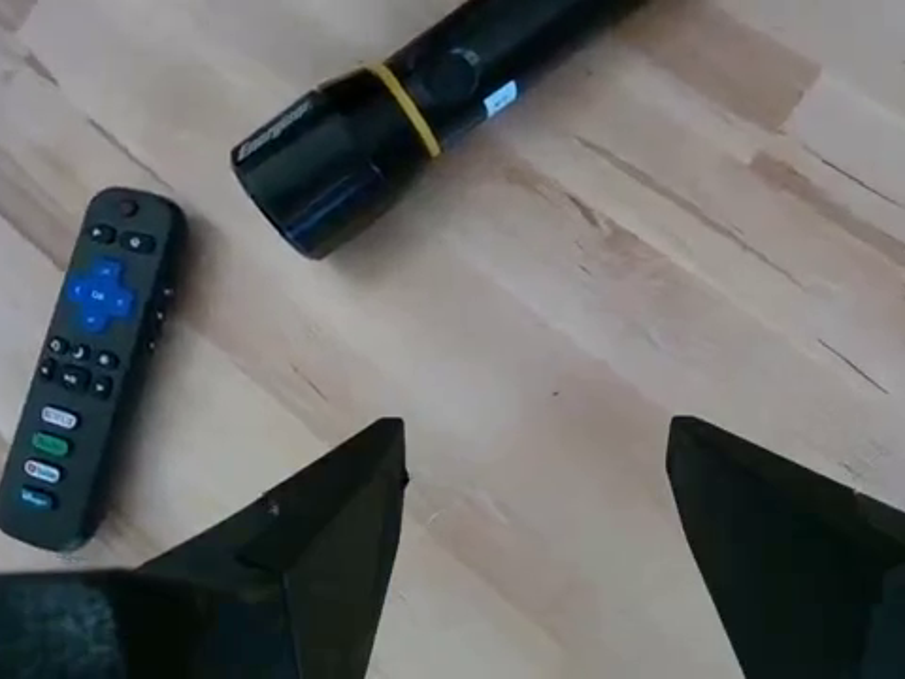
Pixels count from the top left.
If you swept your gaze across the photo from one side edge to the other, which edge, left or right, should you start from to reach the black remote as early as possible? Left.
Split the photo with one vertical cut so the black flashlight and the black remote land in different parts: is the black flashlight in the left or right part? Right.
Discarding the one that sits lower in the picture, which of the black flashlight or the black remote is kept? The black flashlight.
